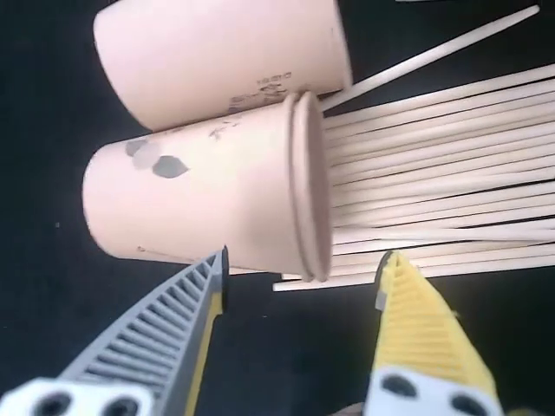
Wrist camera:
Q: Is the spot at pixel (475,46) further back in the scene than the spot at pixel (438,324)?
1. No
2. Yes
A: 2
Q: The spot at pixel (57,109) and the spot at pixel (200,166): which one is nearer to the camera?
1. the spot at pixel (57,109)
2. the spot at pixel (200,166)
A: 2
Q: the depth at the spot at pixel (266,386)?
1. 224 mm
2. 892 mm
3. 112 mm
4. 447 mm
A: 1
